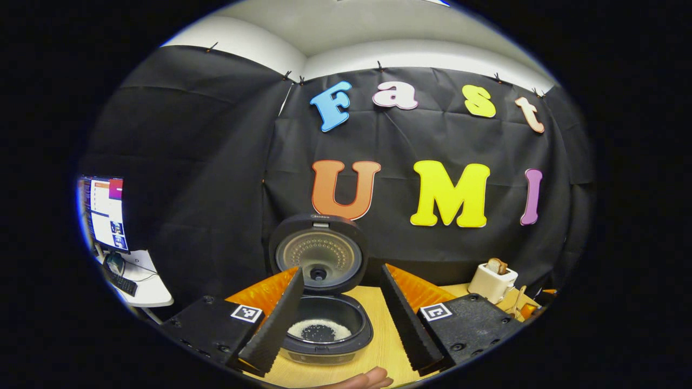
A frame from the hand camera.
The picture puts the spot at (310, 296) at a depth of 35.6 cm.
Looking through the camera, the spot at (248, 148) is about 73.7 cm away.
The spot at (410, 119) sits 63.4 cm from the camera.
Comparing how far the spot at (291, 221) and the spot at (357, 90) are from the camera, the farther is the spot at (357, 90).
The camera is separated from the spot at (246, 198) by 73.8 cm.
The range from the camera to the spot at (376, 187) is 67.5 cm.
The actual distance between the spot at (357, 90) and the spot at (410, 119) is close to 35.4 cm.
